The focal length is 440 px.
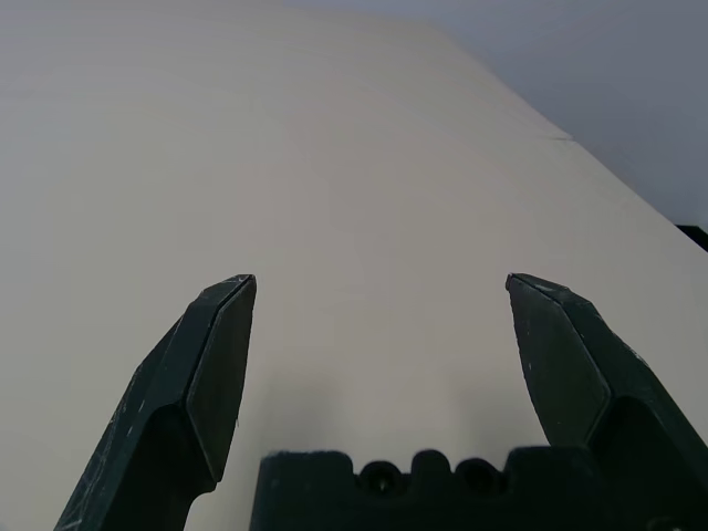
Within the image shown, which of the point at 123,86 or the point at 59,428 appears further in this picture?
the point at 123,86

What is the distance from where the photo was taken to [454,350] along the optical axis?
198 millimetres

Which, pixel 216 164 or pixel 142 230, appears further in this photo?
pixel 216 164

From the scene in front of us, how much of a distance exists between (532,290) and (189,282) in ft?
0.527

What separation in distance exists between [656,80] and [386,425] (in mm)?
766

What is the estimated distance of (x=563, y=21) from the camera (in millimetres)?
636

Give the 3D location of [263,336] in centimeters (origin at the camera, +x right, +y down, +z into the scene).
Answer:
(-3.6, 3.2, 19.0)

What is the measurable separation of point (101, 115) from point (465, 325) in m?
0.316

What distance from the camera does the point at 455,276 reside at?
242 mm

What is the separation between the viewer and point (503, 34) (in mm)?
661

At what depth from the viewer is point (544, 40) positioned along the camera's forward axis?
65.6 cm

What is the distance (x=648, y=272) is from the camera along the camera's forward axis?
0.899 feet

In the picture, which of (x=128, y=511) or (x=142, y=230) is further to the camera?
(x=142, y=230)

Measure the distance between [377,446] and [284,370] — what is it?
1.88 inches

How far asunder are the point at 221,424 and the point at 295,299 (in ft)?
0.407

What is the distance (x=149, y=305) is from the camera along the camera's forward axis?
0.640ft

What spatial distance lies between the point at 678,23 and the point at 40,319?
829 mm

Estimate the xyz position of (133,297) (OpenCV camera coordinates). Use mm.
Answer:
(-98, 15, 198)

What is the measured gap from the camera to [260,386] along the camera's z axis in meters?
0.169

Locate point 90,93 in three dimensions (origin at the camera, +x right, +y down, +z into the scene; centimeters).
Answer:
(-21.7, -14.5, 36.6)

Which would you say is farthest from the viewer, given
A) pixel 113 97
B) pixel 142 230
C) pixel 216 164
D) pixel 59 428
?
pixel 113 97

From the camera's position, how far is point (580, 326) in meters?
0.087

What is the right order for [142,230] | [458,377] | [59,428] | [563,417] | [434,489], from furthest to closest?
[142,230] → [458,377] → [59,428] → [563,417] → [434,489]
